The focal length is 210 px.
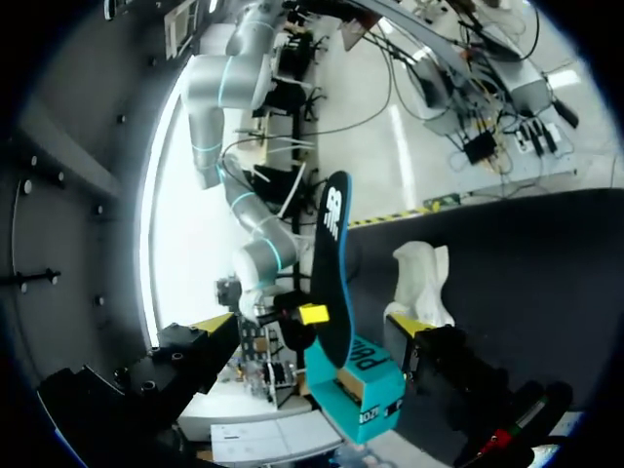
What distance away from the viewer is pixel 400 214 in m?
1.47

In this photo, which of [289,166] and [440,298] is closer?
[440,298]

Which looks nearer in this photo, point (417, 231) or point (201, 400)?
point (417, 231)

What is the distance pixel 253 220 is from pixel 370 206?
57.78 inches

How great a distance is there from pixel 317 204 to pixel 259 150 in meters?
1.46

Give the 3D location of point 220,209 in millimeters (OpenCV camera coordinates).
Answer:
(-1453, -477, 3007)

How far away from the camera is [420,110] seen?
814 millimetres

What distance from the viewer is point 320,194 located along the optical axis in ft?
8.83

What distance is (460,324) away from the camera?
1.080ft

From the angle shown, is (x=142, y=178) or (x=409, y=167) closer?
(x=409, y=167)

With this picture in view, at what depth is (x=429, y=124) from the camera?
820mm

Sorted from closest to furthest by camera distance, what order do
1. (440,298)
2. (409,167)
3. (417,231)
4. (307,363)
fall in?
(440,298) → (417,231) → (307,363) → (409,167)

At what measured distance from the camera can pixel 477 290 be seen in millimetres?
305

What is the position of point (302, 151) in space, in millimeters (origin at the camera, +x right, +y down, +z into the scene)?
(-173, -1503, 3307)

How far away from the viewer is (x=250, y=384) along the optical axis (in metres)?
2.77

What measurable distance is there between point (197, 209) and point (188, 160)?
88.6 cm

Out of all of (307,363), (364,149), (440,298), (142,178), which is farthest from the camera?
(142,178)

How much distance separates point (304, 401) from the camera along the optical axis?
284.6cm

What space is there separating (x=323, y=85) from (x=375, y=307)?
10.964 ft

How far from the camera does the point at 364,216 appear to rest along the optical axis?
1.90 metres

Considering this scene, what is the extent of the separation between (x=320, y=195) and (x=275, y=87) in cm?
161.9

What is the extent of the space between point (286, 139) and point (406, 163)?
84.68 inches

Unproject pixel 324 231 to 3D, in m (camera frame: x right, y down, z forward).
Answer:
(0.014, -0.010, 0.260)
